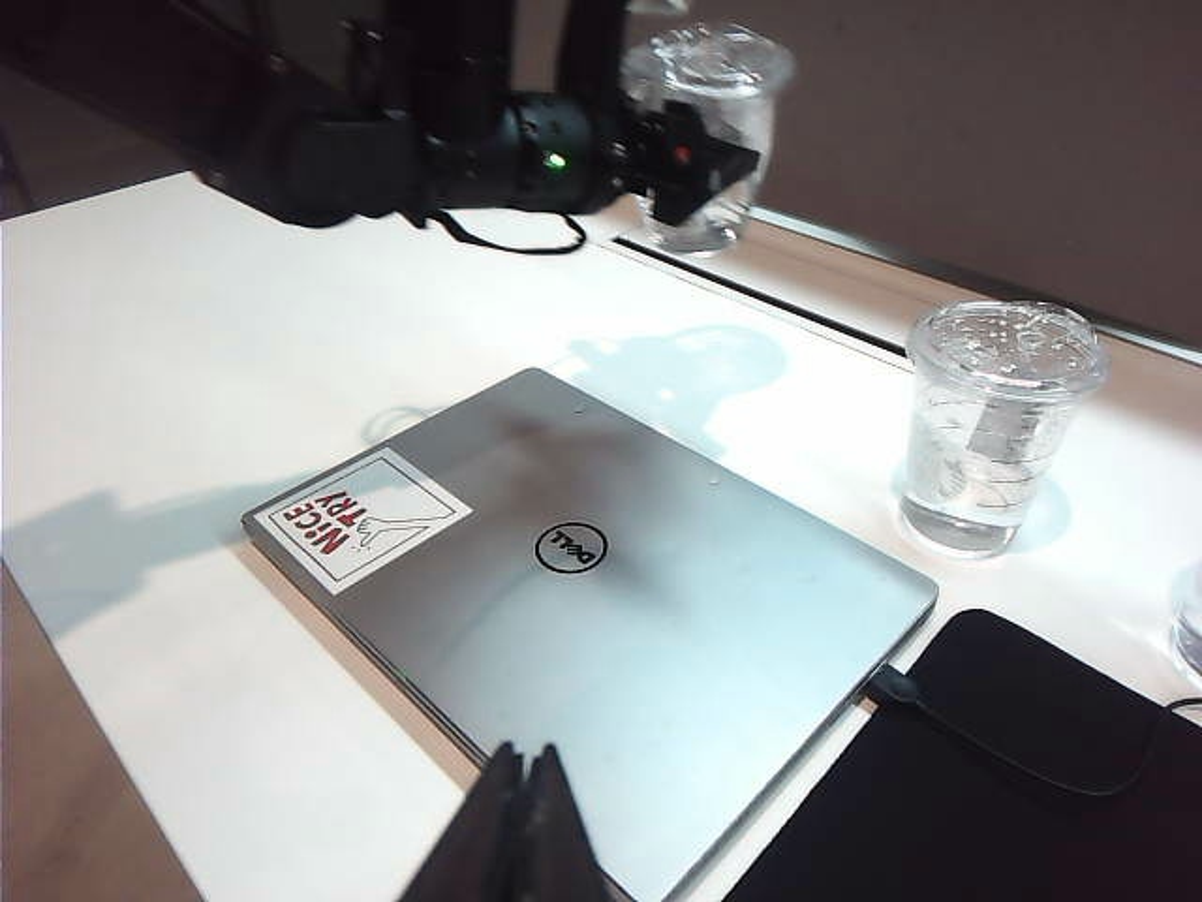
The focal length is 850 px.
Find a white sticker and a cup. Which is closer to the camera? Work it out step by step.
White sticker: pixel (348, 525), depth ≈ 48.9 cm
Cup: pixel (1003, 367), depth ≈ 41.9 cm
Comparison: 41.9 < 48.9
Closer: cup
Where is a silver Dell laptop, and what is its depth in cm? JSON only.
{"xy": [566, 581], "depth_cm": 45.0}
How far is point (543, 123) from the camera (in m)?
0.415
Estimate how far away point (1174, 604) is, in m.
0.457
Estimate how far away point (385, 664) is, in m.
0.411
